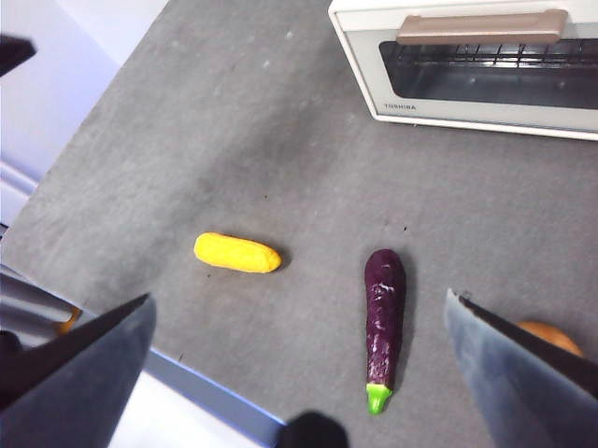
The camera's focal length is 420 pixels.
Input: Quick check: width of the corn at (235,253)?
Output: I'd put it at 4.2 centimetres.
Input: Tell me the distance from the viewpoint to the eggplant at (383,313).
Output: About 43.1 centimetres from the camera.
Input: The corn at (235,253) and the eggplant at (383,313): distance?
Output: ~20.7 centimetres
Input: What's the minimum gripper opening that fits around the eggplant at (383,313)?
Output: About 3.6 centimetres across.
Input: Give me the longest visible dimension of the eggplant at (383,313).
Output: It's 16.0 centimetres long.
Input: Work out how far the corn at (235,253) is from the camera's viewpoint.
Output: Depth: 53.8 centimetres.
